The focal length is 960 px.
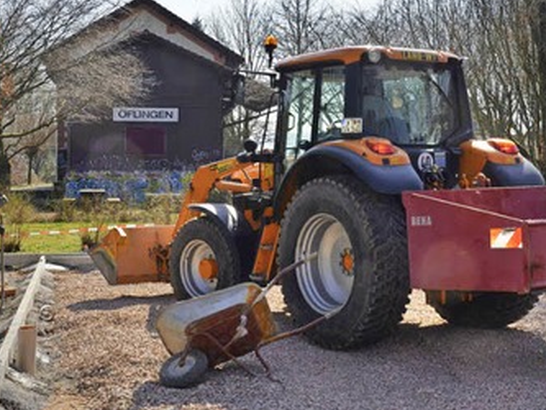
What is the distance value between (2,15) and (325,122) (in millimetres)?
15668

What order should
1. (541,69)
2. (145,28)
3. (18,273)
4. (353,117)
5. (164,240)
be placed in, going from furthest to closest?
(145,28) → (541,69) → (18,273) → (164,240) → (353,117)

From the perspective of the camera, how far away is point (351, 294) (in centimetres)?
766

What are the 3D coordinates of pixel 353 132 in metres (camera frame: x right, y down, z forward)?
(0.69, -0.63, 8.26)

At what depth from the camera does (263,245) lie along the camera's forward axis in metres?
9.23

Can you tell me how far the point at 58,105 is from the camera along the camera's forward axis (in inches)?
1041

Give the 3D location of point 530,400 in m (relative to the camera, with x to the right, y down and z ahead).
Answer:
(1.69, 1.29, 6.28)

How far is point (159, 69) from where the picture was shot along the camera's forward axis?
3707 centimetres

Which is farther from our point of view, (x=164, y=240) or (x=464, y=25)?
(x=464, y=25)

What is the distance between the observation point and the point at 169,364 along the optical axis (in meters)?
7.14

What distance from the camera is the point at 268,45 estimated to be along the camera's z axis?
31.7 ft

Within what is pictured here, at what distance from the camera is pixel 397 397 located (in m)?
6.47

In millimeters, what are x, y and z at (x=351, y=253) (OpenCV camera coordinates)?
(647, 396, 7888)

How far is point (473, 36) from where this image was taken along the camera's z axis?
24145 mm

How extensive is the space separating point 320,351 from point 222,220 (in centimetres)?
252

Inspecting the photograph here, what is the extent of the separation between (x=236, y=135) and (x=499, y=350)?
40990 mm

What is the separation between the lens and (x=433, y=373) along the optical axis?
23.5 ft

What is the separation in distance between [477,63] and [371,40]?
565 centimetres

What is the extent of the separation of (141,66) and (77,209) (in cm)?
561

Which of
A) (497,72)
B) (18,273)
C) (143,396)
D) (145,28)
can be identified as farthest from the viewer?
(145,28)

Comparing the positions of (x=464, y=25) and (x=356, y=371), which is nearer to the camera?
(x=356, y=371)

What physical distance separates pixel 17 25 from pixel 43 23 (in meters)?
0.60
